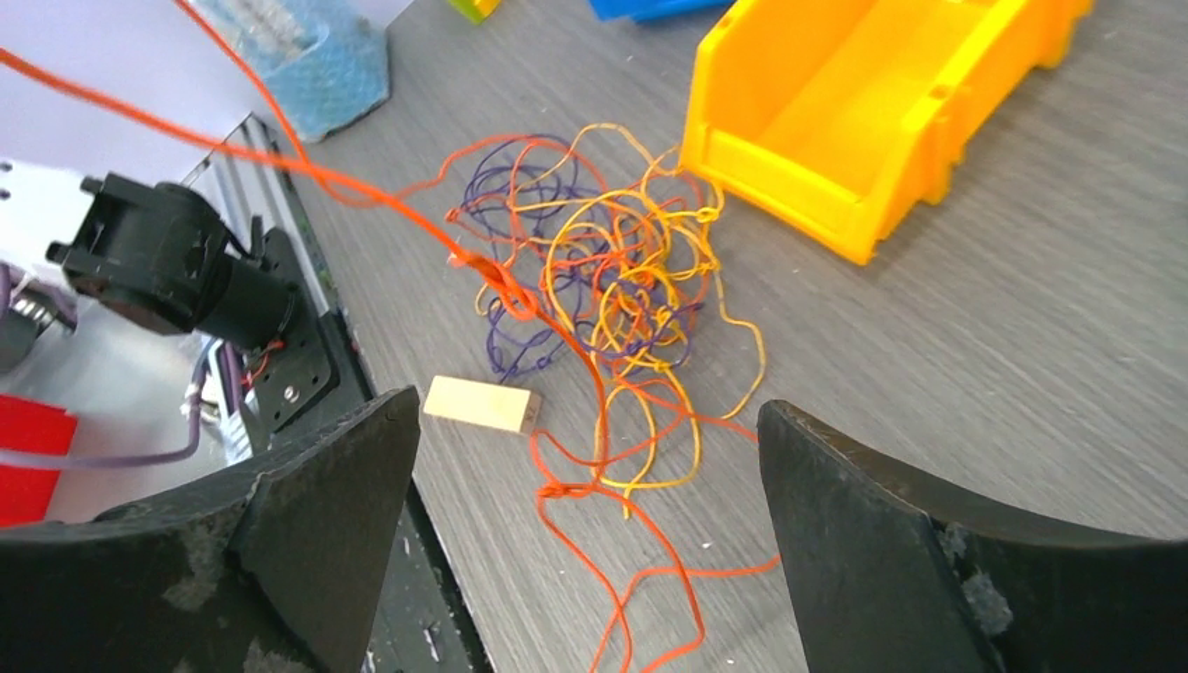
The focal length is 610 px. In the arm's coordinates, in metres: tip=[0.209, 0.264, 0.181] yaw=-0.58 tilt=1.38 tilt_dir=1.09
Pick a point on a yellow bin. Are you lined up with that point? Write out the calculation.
Yellow bin: at (852, 87)
Where the gripper would land if lowered vertically: (742, 521)
Gap right in the image ≈ 0.091 m
Gap up in the image ≈ 0.232 m
Image right, in the arm's axes = (cos(yaw), sin(yaw)) = (cos(-0.58), sin(-0.58)) = (0.836, -0.548)
Image up, in the arm's axes = (-sin(yaw), cos(yaw)) = (0.548, 0.836)
Move = gap right · image right + gap up · image up = 0.091 · (0.836, -0.548) + 0.232 · (0.548, 0.836) = (0.203, 0.144) m
Goal = tip + move = (0.209, 0.264) + (0.203, 0.144) = (0.412, 0.408) m
Distance to move = √(0.203² + 0.144²) = 0.249 m
Lined up (within 0.02 m)? 0.249 ≥ 0.02, so no
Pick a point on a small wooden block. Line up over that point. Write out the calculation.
Small wooden block: at (488, 405)
Where the gripper would land if lowered vertically: (742, 521)
Gap right in the image ≈ -0.139 m
Gap up in the image ≈ 0.073 m
Image right, in the arm's axes = (cos(yaw), sin(yaw)) = (cos(-0.58), sin(-0.58)) = (0.836, -0.548)
Image up, in the arm's axes = (-sin(yaw), cos(yaw)) = (0.548, 0.836)
Move = gap right · image right + gap up · image up = -0.139 · (0.836, -0.548) + 0.073 · (0.548, 0.836) = (-0.076, 0.137) m
Goal = tip + move = (0.209, 0.264) + (-0.076, 0.137) = (0.133, 0.401) m
Distance to move = √((-0.076)² + 0.137²) = 0.157 m
Already lined up (within 0.02 m)? 0.157 ≥ 0.02, so no
